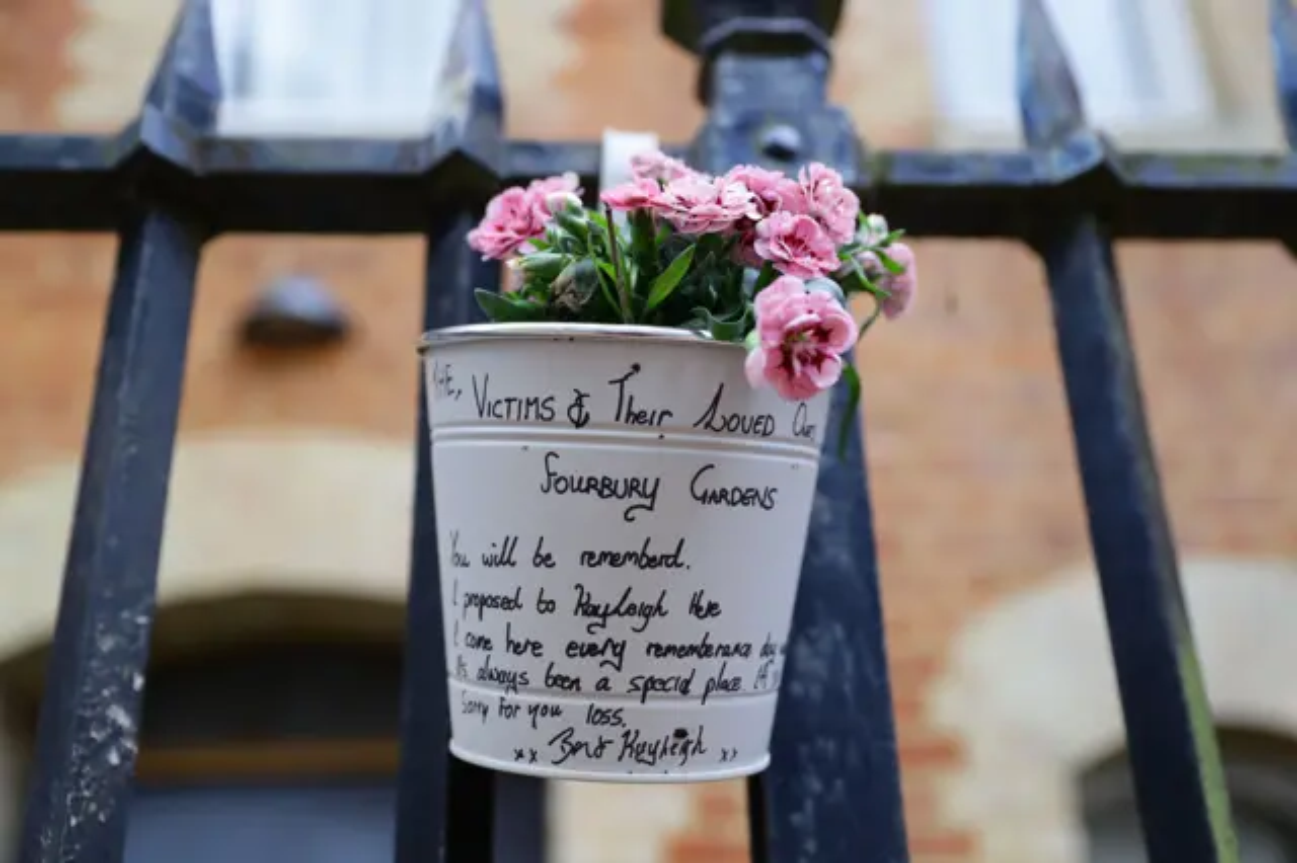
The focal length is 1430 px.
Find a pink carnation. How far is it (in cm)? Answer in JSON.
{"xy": [799, 339], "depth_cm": 42.0}
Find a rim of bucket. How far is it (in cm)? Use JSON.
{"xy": [570, 335], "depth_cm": 44.3}
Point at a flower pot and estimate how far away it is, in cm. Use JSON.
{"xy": [613, 547], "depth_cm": 44.6}
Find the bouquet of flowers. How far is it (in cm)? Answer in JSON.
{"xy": [704, 262], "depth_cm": 46.5}
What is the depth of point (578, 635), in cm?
44.9
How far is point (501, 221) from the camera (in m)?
0.476
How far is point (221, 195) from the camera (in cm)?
52.3
